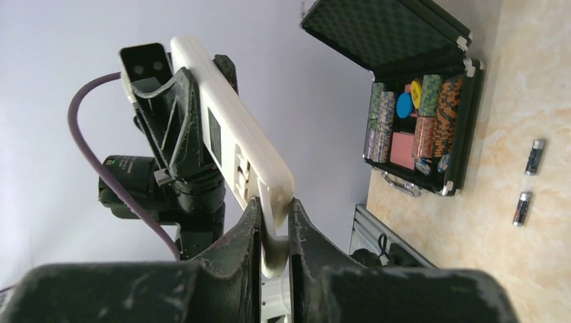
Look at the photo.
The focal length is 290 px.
Question: How far forward, along the gripper's axis, is the battery seen at (x=522, y=210) from the tips of the jaws? [cm] No need to be exact. Tell me briefly.
Answer: 10 cm or so.

Question: How far is the black label seen at (x=213, y=122) from the end of the gripper fingers? [cm] No need to be exact. Tell me briefly.
Answer: Something like 6 cm.

Question: The battery seen at (x=522, y=210) sideways from the fingers: how far? [cm] No need to be exact. Tell me briefly.
Answer: Something like 29 cm right.

